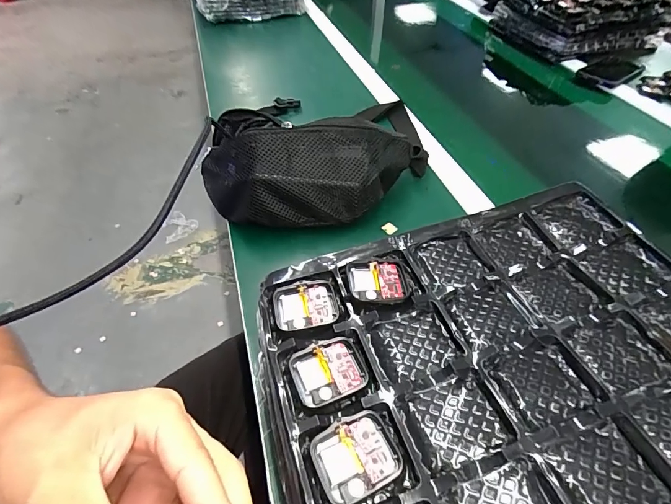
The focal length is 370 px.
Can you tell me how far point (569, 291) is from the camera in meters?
0.265

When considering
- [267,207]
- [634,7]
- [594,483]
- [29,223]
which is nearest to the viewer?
[594,483]

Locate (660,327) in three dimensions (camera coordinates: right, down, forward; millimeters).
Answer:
(210, 49, 239)

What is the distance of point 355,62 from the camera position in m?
0.885

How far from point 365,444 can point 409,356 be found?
0.197ft

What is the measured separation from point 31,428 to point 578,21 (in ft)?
3.383

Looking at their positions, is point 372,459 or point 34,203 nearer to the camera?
point 372,459

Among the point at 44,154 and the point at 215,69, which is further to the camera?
the point at 44,154

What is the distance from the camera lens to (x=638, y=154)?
1633mm

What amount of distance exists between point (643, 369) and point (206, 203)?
1.399 meters

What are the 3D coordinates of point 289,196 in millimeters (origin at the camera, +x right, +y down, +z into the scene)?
(-53, -64, 427)

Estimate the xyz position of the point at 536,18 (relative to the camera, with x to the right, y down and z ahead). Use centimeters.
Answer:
(46.0, -53.4, 85.1)

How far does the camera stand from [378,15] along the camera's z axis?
61.97 inches

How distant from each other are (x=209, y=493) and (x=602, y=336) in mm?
243

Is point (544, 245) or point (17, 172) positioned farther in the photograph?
point (17, 172)

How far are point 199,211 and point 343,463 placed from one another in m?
1.388

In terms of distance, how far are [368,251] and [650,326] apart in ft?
0.625

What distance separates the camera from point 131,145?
1775 millimetres

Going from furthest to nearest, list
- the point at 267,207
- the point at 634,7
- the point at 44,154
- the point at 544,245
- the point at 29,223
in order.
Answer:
the point at 44,154 > the point at 29,223 > the point at 634,7 > the point at 267,207 > the point at 544,245

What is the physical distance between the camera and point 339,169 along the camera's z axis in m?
0.432

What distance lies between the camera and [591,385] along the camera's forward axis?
0.215m

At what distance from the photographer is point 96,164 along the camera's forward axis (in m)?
1.748

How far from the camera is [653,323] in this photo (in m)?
0.241
